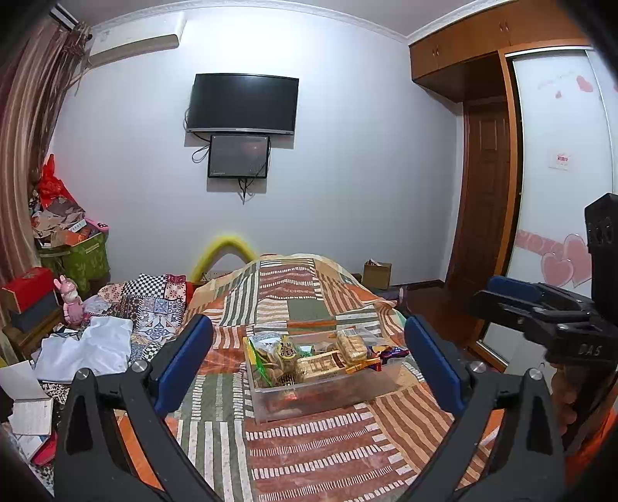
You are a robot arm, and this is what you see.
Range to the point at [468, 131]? Depth: 69.8 in.
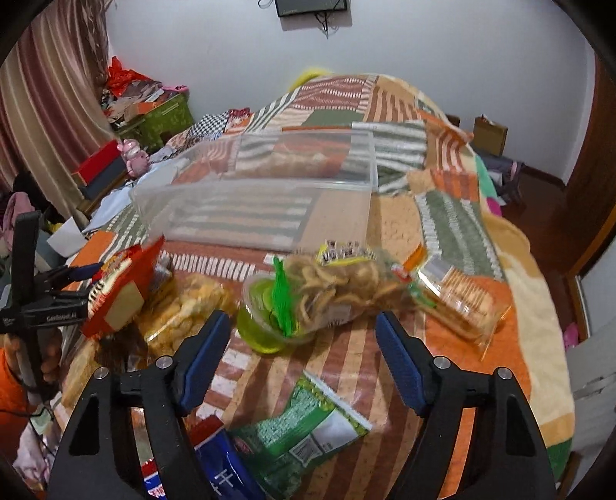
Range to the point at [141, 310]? Depth: 6.1 in.
